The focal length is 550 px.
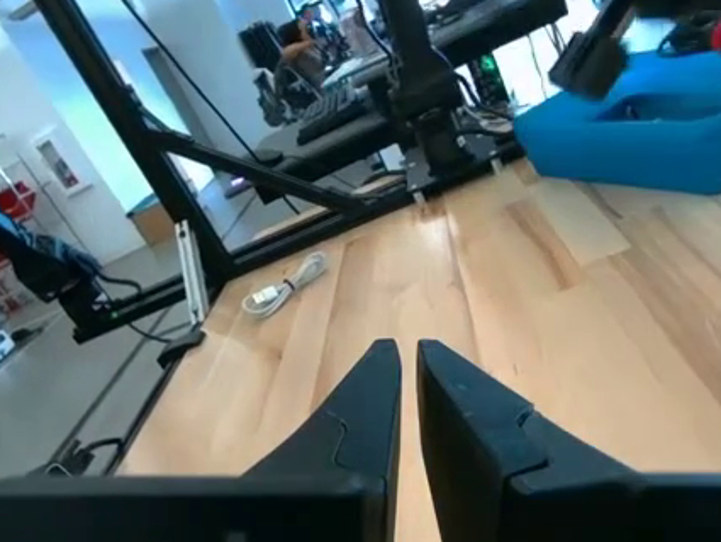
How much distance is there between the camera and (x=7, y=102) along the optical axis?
4076mm

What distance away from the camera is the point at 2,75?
4.01 meters

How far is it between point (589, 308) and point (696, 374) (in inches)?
3.73

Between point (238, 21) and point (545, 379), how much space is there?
4.88m

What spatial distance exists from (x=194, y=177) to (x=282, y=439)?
52.4 centimetres

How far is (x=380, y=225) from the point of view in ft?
2.35

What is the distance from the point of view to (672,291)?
35.8 centimetres

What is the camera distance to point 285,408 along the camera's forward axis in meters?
0.45

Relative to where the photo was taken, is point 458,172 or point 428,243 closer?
point 428,243

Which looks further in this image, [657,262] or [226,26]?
[226,26]

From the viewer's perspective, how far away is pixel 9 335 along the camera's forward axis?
13.095 ft

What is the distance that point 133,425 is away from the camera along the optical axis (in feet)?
1.75

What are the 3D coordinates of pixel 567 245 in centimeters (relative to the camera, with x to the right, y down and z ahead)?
(17.6, -2.2, 46.6)

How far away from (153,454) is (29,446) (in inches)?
99.25

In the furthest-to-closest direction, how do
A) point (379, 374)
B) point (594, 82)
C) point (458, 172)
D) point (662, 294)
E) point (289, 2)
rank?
point (289, 2)
point (458, 172)
point (662, 294)
point (594, 82)
point (379, 374)

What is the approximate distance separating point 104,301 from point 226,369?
14.88 inches

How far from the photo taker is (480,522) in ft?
0.24

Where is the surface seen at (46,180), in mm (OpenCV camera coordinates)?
(-2469, -708, 4300)

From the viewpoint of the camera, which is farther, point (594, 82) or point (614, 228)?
point (614, 228)

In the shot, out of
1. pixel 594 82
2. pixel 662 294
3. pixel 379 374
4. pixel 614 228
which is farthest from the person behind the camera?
pixel 614 228

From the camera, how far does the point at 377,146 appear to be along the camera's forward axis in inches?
40.27

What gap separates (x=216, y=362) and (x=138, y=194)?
13.999ft

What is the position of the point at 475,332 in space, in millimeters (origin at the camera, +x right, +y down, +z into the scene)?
(88, 46, 419)
